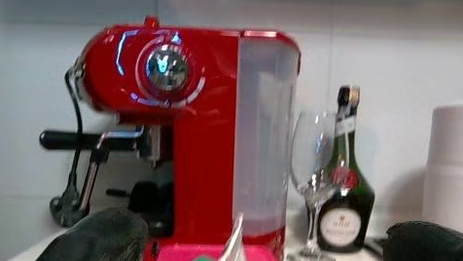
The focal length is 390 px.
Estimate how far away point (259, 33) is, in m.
0.428
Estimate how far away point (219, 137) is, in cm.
43.0
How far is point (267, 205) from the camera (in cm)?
46.1
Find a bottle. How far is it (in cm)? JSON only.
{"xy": [345, 214], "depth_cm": 54.4}
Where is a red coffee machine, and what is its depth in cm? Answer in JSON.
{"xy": [200, 97], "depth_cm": 42.2}
